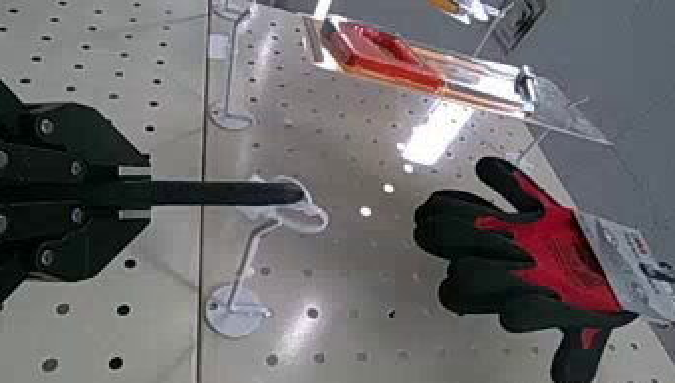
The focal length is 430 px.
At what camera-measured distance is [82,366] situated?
20.4 cm

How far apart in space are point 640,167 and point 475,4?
116.1cm

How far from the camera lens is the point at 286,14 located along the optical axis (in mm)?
517

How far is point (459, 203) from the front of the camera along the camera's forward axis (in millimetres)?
246

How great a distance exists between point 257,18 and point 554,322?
0.421 metres

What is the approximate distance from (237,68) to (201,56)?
1.35 inches

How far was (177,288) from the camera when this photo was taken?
24.8 centimetres

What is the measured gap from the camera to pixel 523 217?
27.3 cm

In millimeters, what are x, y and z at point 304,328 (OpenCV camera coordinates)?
(-20, 85, 264)

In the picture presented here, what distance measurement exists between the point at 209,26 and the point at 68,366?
347 mm

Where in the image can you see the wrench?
[201,195]

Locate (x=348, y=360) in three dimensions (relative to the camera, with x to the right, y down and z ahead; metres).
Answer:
(0.006, 0.104, 0.262)

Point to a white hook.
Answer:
(249, 255)

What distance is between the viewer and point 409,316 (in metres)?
0.301

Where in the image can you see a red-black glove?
(519, 251)

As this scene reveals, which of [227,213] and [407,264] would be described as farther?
[407,264]

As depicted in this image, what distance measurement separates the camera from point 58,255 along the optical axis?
0.337ft

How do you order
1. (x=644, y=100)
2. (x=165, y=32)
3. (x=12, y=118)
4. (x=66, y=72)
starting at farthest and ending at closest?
(x=644, y=100) → (x=165, y=32) → (x=66, y=72) → (x=12, y=118)

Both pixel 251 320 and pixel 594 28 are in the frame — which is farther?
pixel 594 28

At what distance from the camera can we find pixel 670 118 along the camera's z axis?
1300mm
